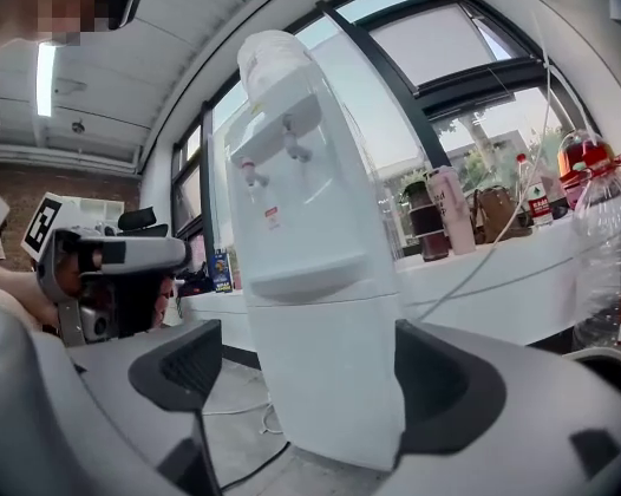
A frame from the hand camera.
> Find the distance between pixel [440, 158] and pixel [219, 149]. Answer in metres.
1.804 metres
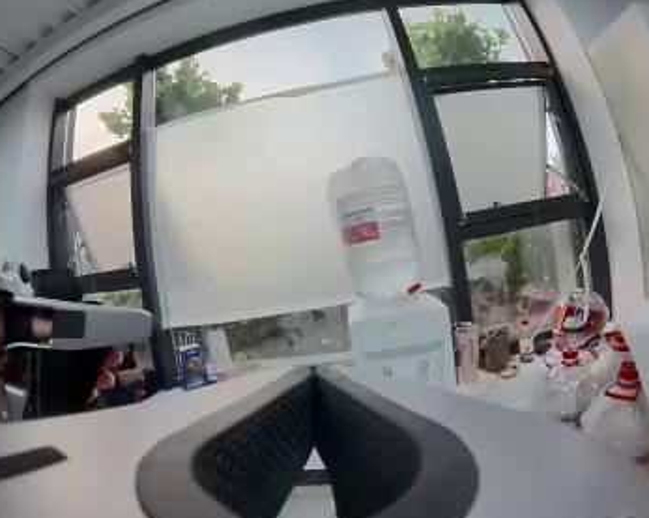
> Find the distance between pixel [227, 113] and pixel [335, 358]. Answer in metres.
1.544 metres
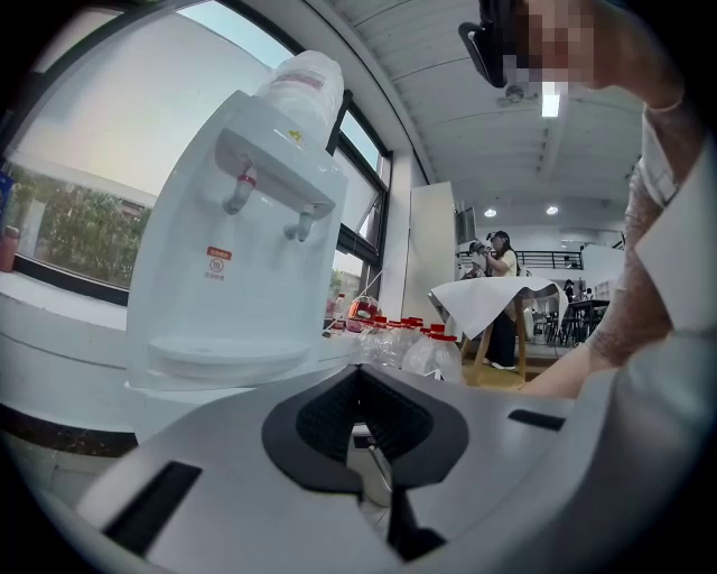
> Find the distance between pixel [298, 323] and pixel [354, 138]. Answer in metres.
2.028 metres
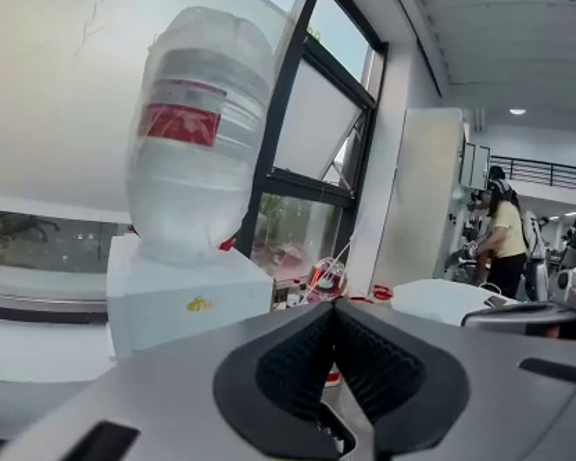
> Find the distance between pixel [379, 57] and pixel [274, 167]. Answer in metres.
1.592 metres
